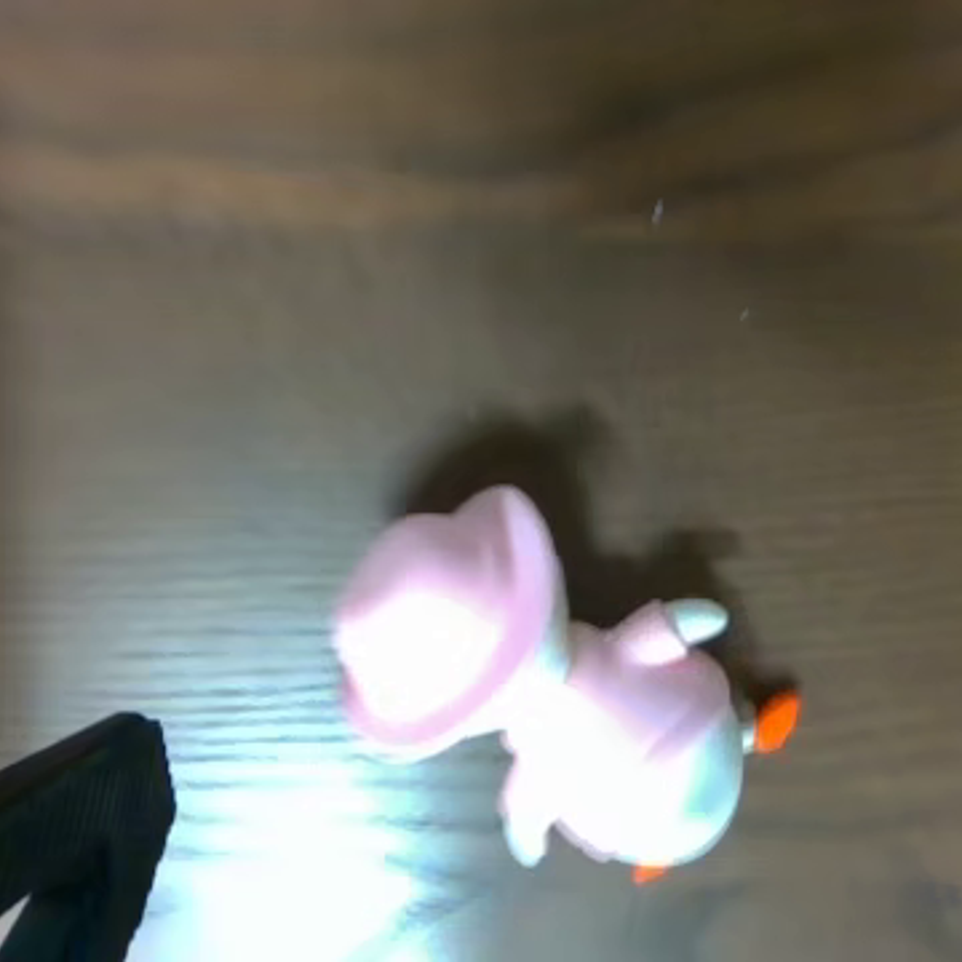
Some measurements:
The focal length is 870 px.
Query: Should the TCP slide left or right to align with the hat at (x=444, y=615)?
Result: left
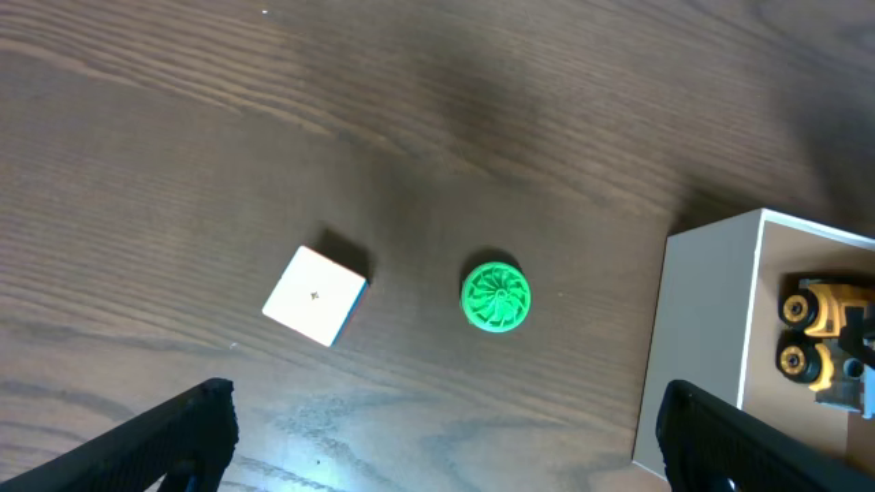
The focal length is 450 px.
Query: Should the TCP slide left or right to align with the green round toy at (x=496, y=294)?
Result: right
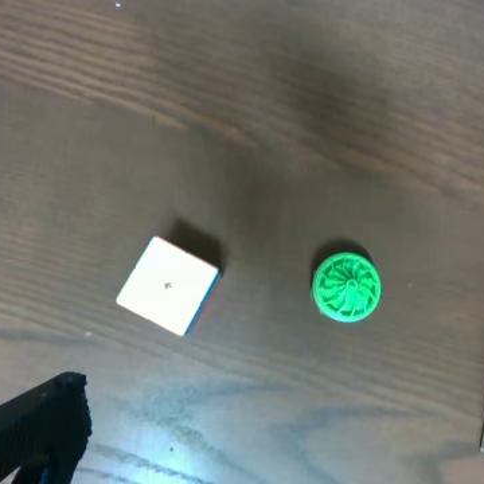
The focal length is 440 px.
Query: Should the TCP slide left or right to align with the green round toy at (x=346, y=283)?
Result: right
